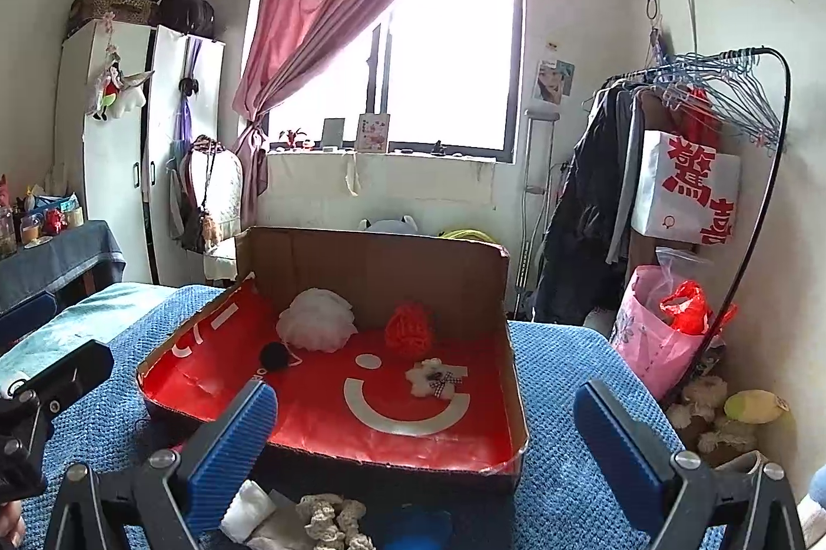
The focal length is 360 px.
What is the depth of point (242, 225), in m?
2.009
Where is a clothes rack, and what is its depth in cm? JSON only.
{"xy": [679, 64], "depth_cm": 78.9}
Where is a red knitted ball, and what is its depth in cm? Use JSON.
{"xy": [408, 335], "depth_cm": 42.1}
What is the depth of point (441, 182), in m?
1.930
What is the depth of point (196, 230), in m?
1.587
